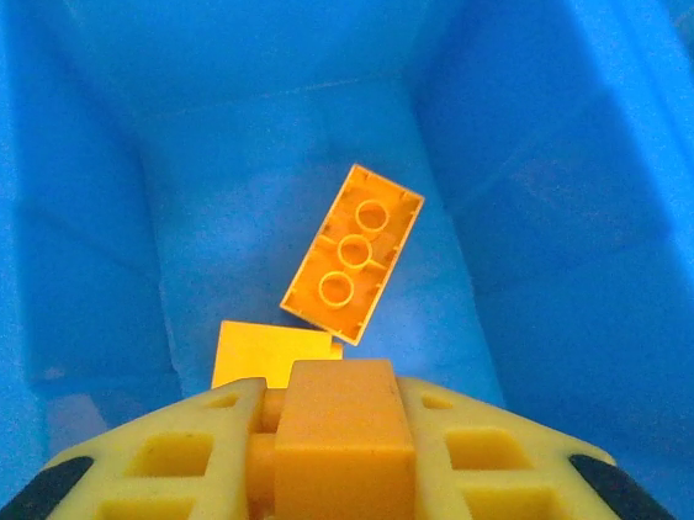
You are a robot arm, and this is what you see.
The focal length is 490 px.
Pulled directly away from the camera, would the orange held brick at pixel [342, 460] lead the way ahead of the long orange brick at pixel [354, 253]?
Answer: no
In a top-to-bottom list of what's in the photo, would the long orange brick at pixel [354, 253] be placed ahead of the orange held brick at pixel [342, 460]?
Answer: yes
